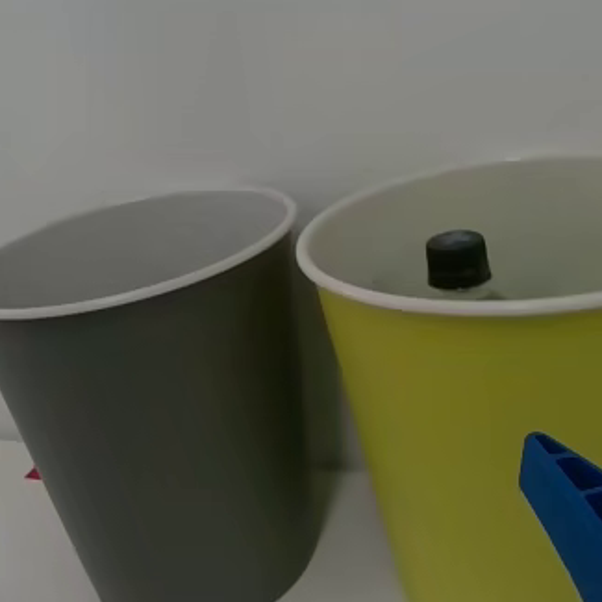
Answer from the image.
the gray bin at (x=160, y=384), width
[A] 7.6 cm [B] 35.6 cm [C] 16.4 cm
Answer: C
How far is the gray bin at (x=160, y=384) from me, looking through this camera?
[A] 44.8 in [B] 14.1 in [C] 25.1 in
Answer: B
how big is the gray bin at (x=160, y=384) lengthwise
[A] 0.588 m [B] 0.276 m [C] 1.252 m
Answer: B
